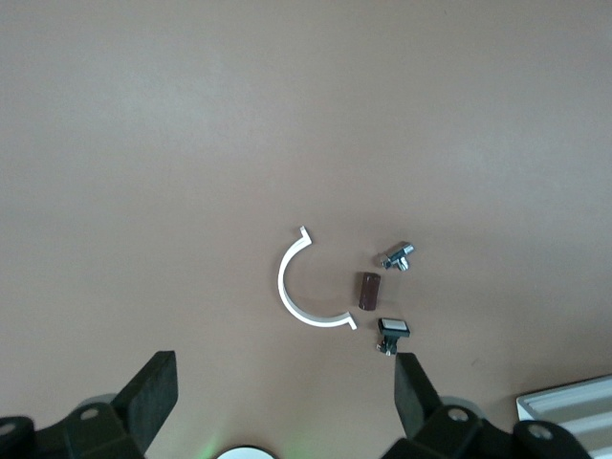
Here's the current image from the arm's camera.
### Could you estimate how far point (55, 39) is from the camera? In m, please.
Approximately 0.563 m.

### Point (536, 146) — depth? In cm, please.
Approximately 61.5 cm.

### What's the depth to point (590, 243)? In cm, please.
Approximately 65.0 cm.

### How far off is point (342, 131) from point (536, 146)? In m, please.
Approximately 0.327 m.

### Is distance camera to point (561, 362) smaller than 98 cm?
Yes.

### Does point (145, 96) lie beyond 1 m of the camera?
No.

